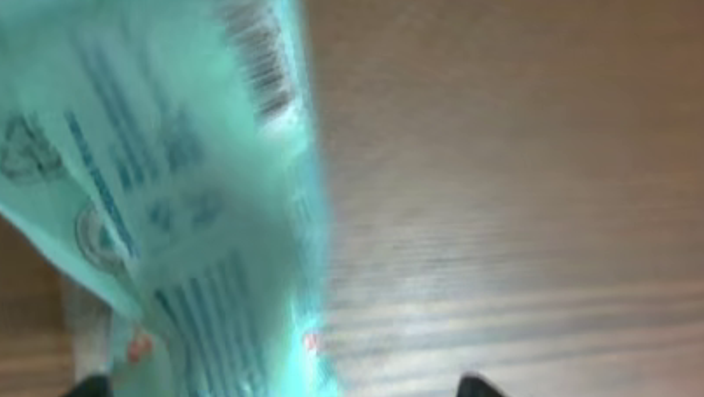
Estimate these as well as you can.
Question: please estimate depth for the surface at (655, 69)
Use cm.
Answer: around 18.0cm

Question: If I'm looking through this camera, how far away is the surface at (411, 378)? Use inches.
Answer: around 7.0in

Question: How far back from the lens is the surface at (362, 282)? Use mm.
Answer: around 159mm

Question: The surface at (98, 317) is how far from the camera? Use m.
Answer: around 0.129m

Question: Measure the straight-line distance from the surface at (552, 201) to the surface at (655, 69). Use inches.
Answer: around 1.9in

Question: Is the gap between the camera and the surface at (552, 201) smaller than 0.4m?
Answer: yes

